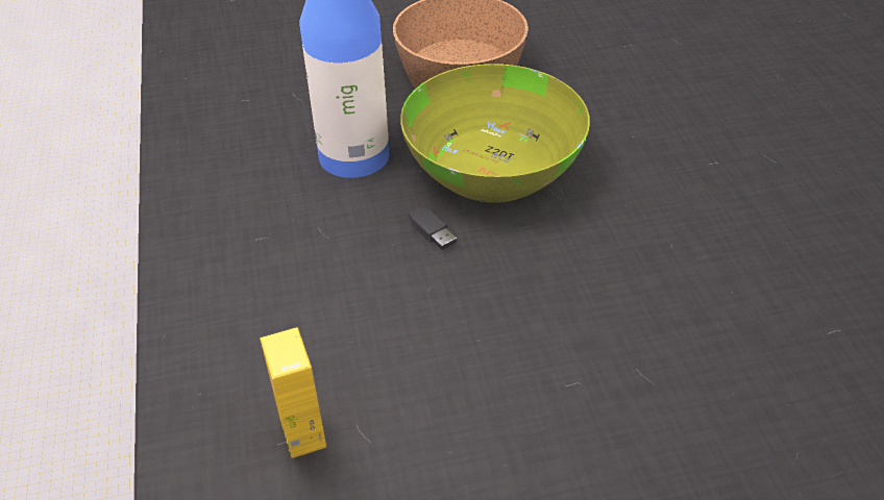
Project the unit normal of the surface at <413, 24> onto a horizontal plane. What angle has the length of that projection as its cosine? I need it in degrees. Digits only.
13

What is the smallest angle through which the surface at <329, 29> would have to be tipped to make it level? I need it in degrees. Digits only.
68

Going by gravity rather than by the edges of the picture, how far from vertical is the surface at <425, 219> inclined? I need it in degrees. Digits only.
90

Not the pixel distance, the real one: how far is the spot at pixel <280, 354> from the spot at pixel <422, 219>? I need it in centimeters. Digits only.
19

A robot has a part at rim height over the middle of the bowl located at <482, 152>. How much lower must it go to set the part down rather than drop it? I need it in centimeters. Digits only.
4

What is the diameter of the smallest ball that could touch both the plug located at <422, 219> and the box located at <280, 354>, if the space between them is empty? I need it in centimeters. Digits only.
14

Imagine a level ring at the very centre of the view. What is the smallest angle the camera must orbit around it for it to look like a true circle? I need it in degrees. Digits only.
45

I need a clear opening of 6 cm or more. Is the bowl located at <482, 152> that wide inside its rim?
Yes

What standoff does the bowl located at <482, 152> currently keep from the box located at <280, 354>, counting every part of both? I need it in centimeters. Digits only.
17

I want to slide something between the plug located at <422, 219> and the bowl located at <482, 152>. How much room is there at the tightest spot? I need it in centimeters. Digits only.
2

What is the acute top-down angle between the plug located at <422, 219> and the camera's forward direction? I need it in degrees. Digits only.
36

